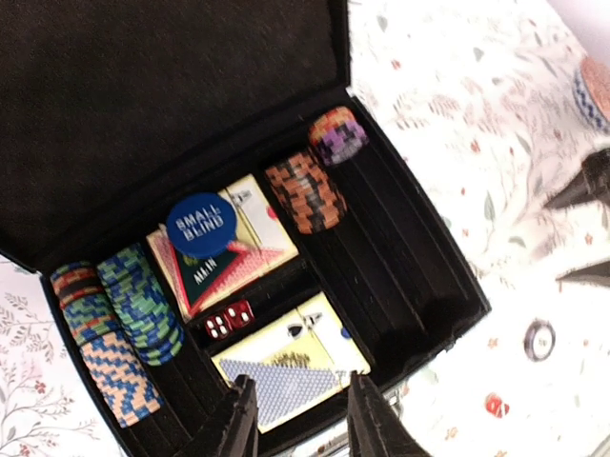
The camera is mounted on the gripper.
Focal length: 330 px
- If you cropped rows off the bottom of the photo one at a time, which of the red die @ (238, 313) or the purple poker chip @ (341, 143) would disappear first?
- the red die
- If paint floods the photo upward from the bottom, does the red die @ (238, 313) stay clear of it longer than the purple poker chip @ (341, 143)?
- no
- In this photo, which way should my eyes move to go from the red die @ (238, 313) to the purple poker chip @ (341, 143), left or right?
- right
